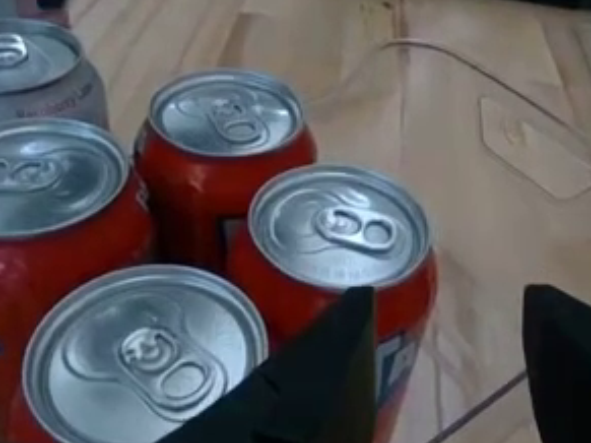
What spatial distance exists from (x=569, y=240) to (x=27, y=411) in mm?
325

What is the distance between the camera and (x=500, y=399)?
0.303 metres

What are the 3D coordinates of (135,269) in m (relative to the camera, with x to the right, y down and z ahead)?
(-0.041, 0.012, 0.179)

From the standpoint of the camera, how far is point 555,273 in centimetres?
36.6

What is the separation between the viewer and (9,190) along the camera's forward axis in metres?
0.200

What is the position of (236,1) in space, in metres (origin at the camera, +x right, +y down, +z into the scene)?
(-0.050, -0.194, 0.585)

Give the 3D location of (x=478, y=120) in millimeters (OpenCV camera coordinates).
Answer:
(136, -75, 475)

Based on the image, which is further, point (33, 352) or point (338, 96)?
point (338, 96)

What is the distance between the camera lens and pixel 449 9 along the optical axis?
0.614 metres

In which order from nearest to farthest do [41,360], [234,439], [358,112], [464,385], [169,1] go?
1. [234,439]
2. [41,360]
3. [464,385]
4. [358,112]
5. [169,1]

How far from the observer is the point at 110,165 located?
21.1 centimetres

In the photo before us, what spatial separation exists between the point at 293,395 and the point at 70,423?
95mm

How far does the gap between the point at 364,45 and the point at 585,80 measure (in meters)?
0.194

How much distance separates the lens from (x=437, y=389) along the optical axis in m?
0.306

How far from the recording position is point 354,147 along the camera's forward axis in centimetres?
44.0

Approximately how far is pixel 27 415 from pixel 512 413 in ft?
0.722

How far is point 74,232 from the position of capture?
19.2 cm

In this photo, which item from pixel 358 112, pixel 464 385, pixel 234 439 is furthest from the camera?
pixel 358 112

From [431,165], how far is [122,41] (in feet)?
0.844

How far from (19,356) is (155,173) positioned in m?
0.068

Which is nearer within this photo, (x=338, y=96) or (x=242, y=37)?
(x=338, y=96)

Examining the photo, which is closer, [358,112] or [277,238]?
[277,238]

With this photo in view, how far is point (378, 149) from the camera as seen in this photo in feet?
1.445
